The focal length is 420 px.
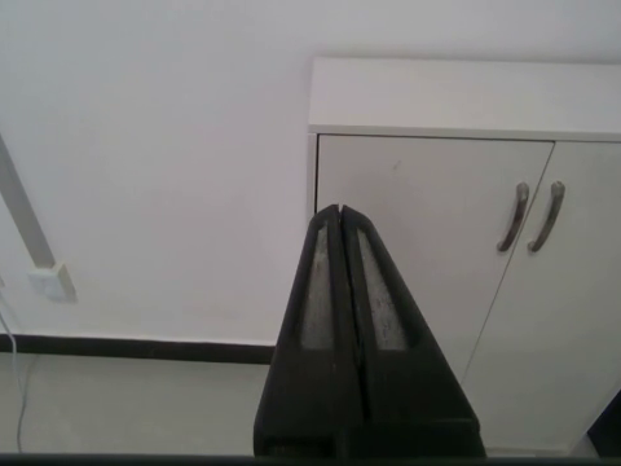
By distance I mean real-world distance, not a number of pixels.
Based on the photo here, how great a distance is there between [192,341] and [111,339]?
6.93 inches

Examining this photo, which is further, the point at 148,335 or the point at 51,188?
the point at 148,335

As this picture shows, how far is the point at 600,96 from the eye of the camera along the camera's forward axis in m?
0.47

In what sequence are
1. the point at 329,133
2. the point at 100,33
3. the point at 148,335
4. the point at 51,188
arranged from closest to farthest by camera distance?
the point at 329,133 < the point at 100,33 < the point at 51,188 < the point at 148,335

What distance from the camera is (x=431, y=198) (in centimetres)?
42.7

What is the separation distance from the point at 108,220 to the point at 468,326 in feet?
2.02

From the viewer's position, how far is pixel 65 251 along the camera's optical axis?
2.613ft

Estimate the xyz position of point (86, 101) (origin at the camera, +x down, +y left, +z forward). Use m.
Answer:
(-0.195, 0.334, 0.628)

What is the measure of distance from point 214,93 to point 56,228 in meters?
0.40

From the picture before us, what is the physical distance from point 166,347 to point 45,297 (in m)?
0.27

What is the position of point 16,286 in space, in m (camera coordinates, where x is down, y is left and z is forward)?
(0.109, 0.598, 0.852)

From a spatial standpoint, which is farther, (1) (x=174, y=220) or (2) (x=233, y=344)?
(2) (x=233, y=344)

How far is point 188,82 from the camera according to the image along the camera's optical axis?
2.004 feet

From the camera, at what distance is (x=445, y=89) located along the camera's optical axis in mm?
477

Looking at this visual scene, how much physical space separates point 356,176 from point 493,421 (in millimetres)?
501

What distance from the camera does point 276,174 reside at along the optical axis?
0.69 m

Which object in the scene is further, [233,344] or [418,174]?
[233,344]

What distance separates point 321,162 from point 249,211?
1.176 feet

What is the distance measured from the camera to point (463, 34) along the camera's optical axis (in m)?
0.58

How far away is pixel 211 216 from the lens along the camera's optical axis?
2.441 feet

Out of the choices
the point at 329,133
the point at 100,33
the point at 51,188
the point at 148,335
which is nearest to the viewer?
the point at 329,133

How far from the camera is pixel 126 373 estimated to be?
3.086 feet

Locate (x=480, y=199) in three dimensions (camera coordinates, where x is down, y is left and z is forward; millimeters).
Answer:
(-33, -170, 429)
